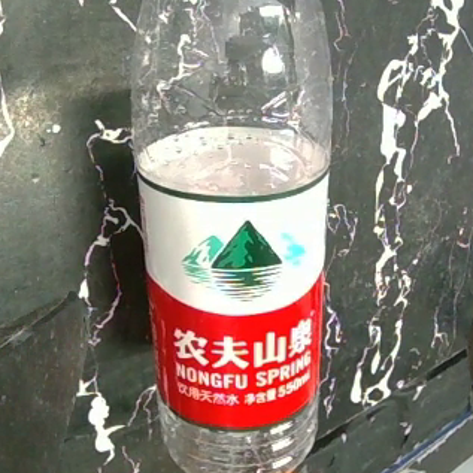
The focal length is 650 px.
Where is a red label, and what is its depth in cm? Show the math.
Pixel: (237, 361)
Opposite edges: (157, 354), (320, 352)
Size in pixels = sqrt((320 - 157)**2 + (354 - 352)**2) = 163 px
True size ~ 5.6 cm
Depth = focal length * true size / size in pixels = 650 * 5.6 / 163 = 22.3 cm
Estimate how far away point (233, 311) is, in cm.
20.0
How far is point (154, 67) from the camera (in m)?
0.179
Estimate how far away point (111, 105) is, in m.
0.212
